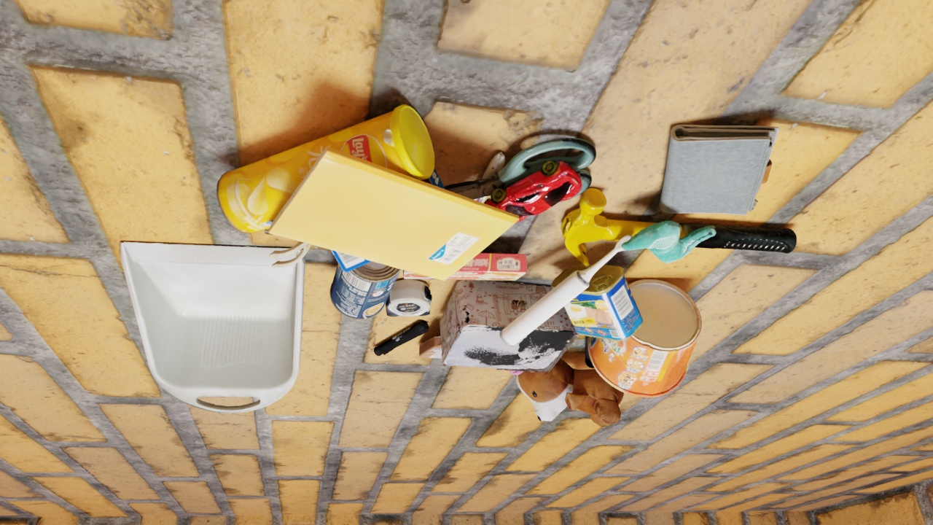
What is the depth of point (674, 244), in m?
0.764
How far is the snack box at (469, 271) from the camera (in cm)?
85.6
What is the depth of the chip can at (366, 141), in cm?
65.9
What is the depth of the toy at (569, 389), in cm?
117.5
